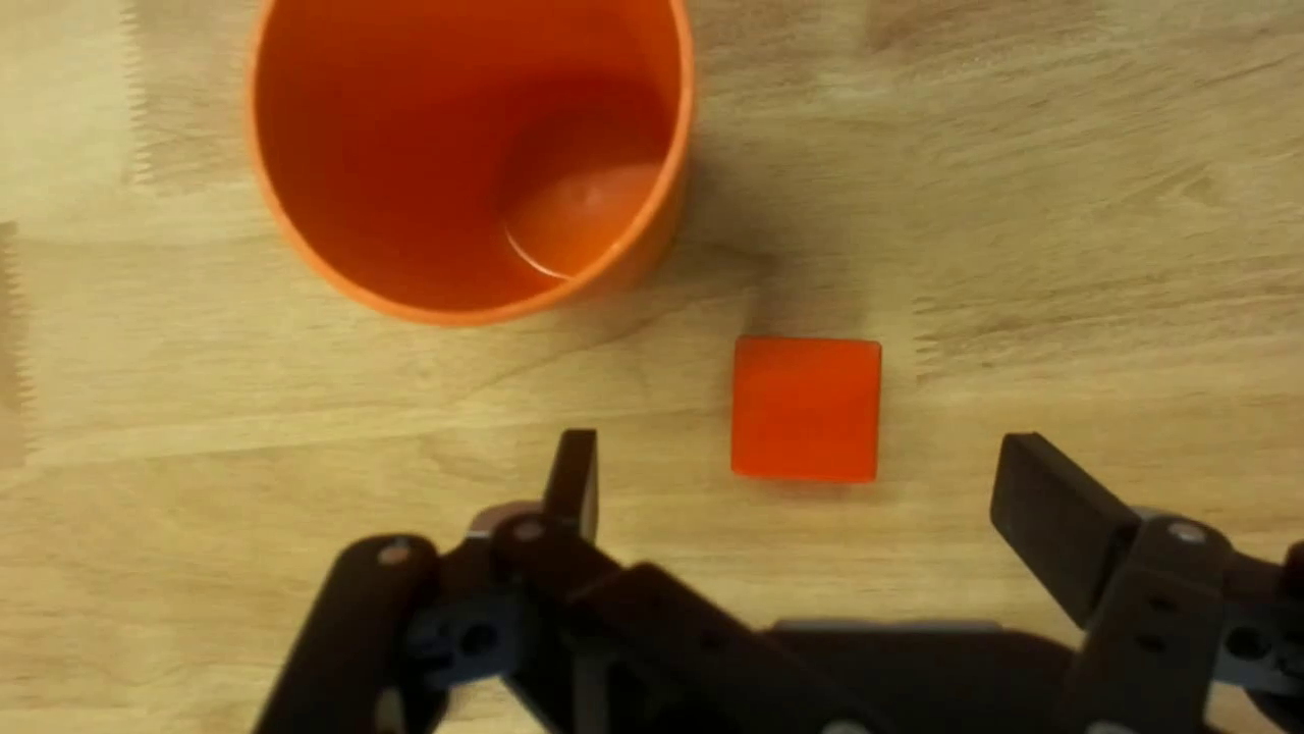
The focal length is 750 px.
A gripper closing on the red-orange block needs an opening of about 3.3cm.
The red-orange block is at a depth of 17.1cm.
